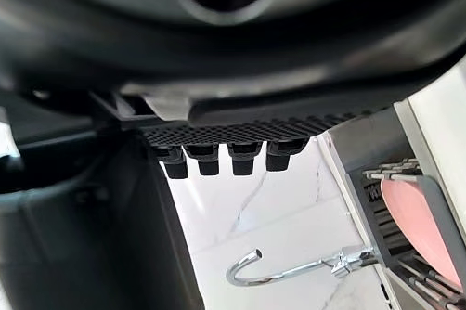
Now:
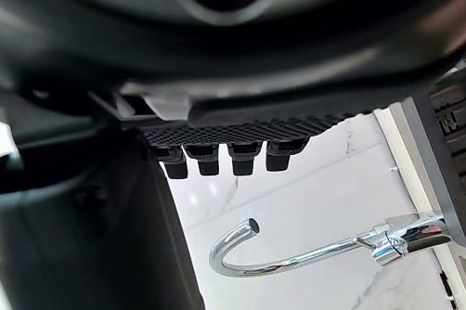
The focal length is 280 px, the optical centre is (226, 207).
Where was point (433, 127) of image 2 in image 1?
[363, 195]
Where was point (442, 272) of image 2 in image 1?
[381, 283]
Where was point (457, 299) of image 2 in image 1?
[392, 302]
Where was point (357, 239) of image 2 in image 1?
[322, 261]
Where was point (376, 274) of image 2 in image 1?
[337, 285]
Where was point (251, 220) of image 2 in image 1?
[257, 250]
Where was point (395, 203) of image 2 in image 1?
[348, 237]
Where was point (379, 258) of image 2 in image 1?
[335, 274]
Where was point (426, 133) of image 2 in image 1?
[360, 199]
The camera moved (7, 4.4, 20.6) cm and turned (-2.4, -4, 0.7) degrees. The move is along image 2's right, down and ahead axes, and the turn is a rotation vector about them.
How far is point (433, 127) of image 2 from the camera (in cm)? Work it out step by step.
Match in image 1: (363, 195)
Lens distortion: small
Corrected for the turn = (363, 195) rotated by (2.4, 4, -0.7) degrees = (388, 181)
Parallax in y = 181 − 127 = 54 px
Pixels from centre = 181 − 207 = -26 px
Depth = (focal length × move down − pixels from centre × move ahead) ÷ parallax = (280 × 4.4 − (-26) × 20.6) ÷ 54 = (1232 − (-535.6)) ÷ 54 = 1767.6 ÷ 54 = 32.7 cm
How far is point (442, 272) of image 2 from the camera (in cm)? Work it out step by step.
Match in image 1: (381, 283)
Lens distortion: small
Corrected for the turn = (381, 283) rotated by (2.4, 4, -0.7) degrees = (407, 271)
Parallax in x = 407 − 442 = -35 px
Pixels from centre = 407 − 226 = 181 px
Depth = (focal length × move right − pixels from centre × move ahead) ÷ parallax = (280 × 7 − 181 × 20.6) ÷ (-35) = (1960 − 3728.6) ÷ (-35) = -1768.6 ÷ (-35) = 50.5 cm
